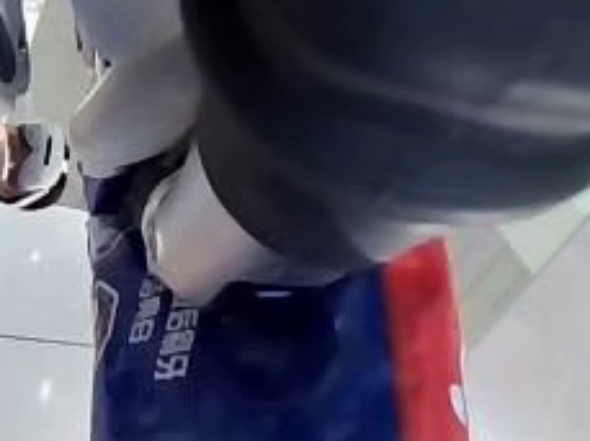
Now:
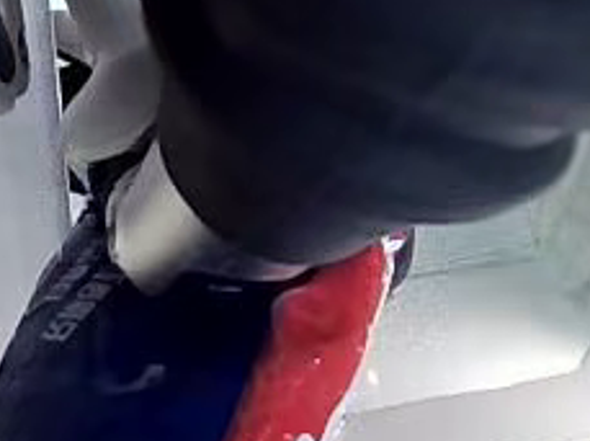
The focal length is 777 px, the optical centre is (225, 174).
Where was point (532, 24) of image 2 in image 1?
on the gripper
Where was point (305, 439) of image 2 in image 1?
on the gripper
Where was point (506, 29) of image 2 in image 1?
on the gripper
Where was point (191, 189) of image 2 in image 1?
on the gripper
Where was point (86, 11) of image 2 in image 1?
on the gripper
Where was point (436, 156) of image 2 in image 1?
on the gripper
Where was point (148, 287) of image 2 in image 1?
on the gripper
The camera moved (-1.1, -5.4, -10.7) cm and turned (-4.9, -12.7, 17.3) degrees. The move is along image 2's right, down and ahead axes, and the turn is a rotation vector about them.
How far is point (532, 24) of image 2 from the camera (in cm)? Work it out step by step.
In image 1: it moves with the camera, so can't triangulate
Estimated depth ~ 6.0 cm
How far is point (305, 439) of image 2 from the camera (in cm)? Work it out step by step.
In image 1: it moves with the camera, so can't triangulate
Estimated depth ~ 9.7 cm
